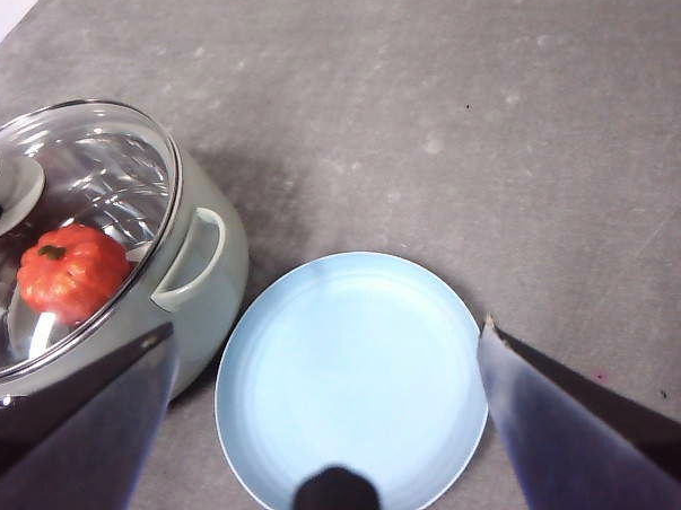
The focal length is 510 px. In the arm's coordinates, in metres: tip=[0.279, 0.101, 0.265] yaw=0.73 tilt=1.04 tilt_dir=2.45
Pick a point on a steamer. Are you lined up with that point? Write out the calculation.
Steamer: at (212, 274)
Where the gripper would land, going straight down: (418, 507)
Gap right in the picture ≈ -0.107 m
Gap up in the picture ≈ 0.117 m
Picture right, in the arm's axes = (cos(yaw), sin(yaw)) = (cos(0.73), sin(0.73)) = (0.745, 0.667)
Picture up, in the arm's axes = (-sin(yaw), cos(yaw)) = (-0.667, 0.745)
Move = gap right · picture right + gap up · picture up = -0.107 · (0.745, 0.667) + 0.117 · (-0.667, 0.745) = (-0.158, 0.016) m
New position = tip + move = (0.279, 0.101) + (-0.158, 0.016) = (0.121, 0.117) m
Distance to move = √((-0.158)² + 0.016²) = 0.159 m
Lined up (within 0.02 m)? 0.159 ≥ 0.02, so no
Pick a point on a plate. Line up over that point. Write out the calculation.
Plate: at (354, 380)
Where the gripper would land, going straight down: (418, 507)
Gap right in the picture ≈ -0.039 m
Gap up in the picture ≈ 0.085 m
Picture right, in the arm's axes = (cos(yaw), sin(yaw)) = (cos(0.73), sin(0.73)) = (0.745, 0.667)
Picture up, in the arm's axes = (-sin(yaw), cos(yaw)) = (-0.667, 0.745)
Move = gap right · picture right + gap up · picture up = -0.039 · (0.745, 0.667) + 0.085 · (-0.667, 0.745) = (-0.086, 0.037) m
New position = tip + move = (0.279, 0.101) + (-0.086, 0.037) = (0.193, 0.138) m
Distance to move = √((-0.086)² + 0.037²) = 0.094 m
Already lined up (within 0.02 m)? 0.094 ≥ 0.02, so no
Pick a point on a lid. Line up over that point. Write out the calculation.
Lid: at (95, 184)
Where the gripper would land, going straight down: (418, 507)
Gap right in the picture ≈ -0.253 m
Gap up in the picture ≈ 0.252 m
Picture right, in the arm's axes = (cos(yaw), sin(yaw)) = (cos(0.73), sin(0.73)) = (0.745, 0.667)
Picture up, in the arm's axes = (-sin(yaw), cos(yaw)) = (-0.667, 0.745)
Move = gap right · picture right + gap up · picture up = -0.253 · (0.745, 0.667) + 0.252 · (-0.667, 0.745) = (-0.357, 0.019) m
New position = tip + move = (0.279, 0.101) + (-0.357, 0.019) = (-0.078, 0.120) m
Distance to move = √((-0.357)² + 0.019²) = 0.358 m
Already lined up (within 0.02 m)? 0.358 ≥ 0.02, so no
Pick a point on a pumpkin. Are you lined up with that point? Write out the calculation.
Pumpkin: at (72, 271)
Where the gripper would land, going straight down: (418, 507)
Gap right in the picture ≈ -0.229 m
Gap up in the picture ≈ 0.147 m
Picture right, in the arm's axes = (cos(yaw), sin(yaw)) = (cos(0.73), sin(0.73)) = (0.745, 0.667)
Picture up, in the arm's axes = (-sin(yaw), cos(yaw)) = (-0.667, 0.745)
Move = gap right · picture right + gap up · picture up = -0.229 · (0.745, 0.667) + 0.147 · (-0.667, 0.745) = (-0.269, -0.043) m
New position = tip + move = (0.279, 0.101) + (-0.269, -0.043) = (0.010, 0.058) m
Distance to move = √((-0.269)² + (-0.043)²) = 0.272 m
Lined up (within 0.02 m)? 0.272 ≥ 0.02, so no
